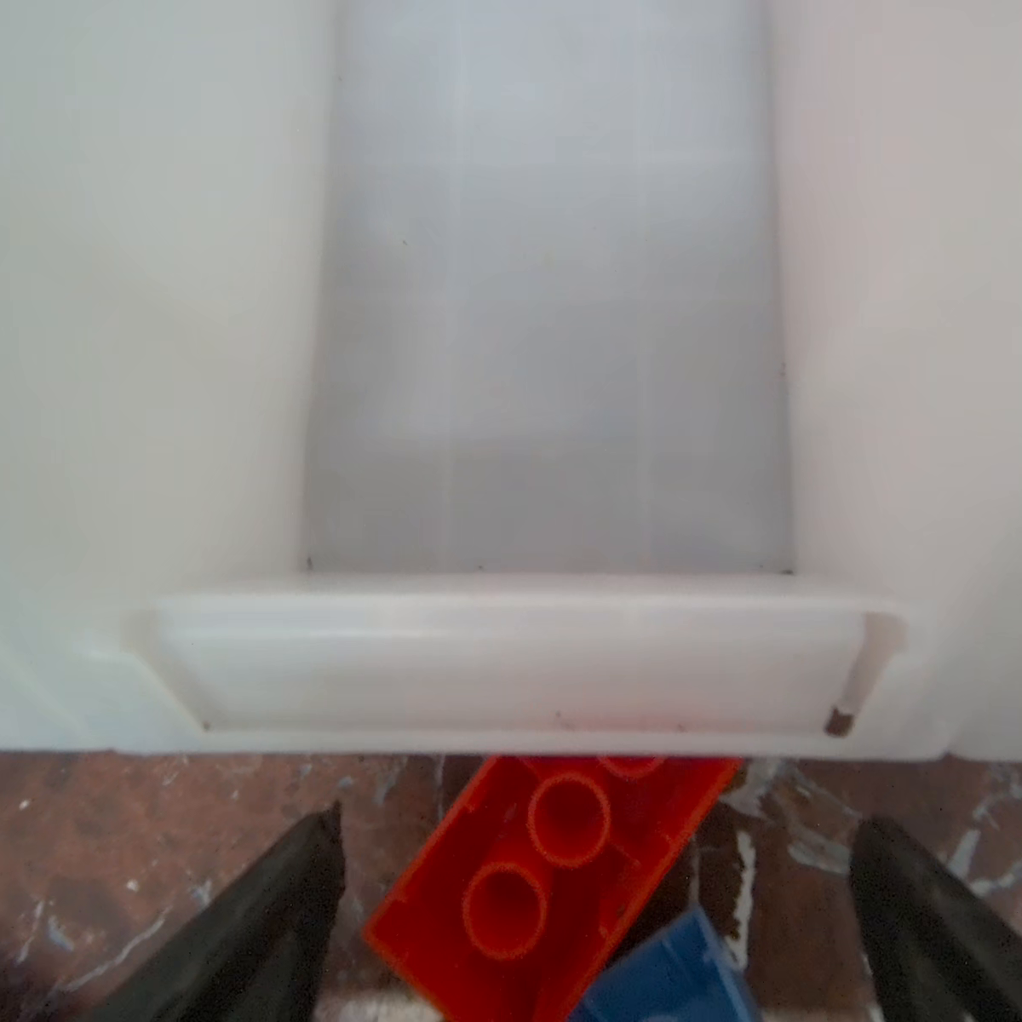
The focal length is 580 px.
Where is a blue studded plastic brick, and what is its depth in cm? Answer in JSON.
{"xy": [674, 981], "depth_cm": 9.9}
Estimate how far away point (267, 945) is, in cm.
7.4
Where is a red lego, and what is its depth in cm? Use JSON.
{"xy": [499, 924], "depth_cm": 9.1}
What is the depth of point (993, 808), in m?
0.11
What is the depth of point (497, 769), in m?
0.09
